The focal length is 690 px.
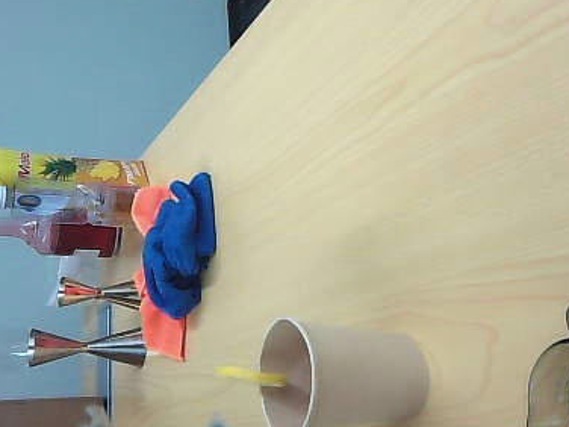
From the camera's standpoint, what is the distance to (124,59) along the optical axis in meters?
2.446

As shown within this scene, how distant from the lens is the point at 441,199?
47.3 cm

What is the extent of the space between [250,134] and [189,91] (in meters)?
1.881

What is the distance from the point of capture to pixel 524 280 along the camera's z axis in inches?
16.08

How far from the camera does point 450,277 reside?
0.461m

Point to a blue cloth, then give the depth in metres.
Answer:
[182, 241], 0.788 metres

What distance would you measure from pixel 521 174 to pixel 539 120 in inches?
1.29

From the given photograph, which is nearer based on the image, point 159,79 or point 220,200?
point 220,200

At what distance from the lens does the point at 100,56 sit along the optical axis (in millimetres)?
2389

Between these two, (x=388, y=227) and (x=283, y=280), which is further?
(x=283, y=280)

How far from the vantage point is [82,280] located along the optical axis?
1.278 m

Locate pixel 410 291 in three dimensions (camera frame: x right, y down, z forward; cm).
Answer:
(8.7, 5.4, 49.5)

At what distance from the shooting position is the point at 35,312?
1.993 m

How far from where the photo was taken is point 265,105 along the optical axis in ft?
2.368

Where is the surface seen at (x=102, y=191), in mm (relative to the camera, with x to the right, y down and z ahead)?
(-276, -33, 1023)

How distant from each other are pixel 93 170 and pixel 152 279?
0.296m

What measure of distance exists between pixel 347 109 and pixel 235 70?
0.258 meters

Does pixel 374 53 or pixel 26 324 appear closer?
pixel 374 53
